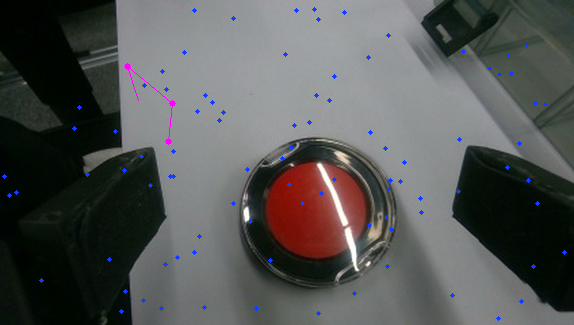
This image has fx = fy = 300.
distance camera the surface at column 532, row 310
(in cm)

10.3 cm

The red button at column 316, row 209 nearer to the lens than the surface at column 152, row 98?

yes

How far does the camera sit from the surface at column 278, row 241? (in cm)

11.3 cm

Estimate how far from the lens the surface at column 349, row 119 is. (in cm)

14.4 cm

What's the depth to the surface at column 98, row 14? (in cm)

113.5 cm

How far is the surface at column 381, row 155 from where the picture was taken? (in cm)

13.4 cm

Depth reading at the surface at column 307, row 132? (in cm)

14.2 cm

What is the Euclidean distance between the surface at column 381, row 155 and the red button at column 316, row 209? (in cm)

4.1 cm

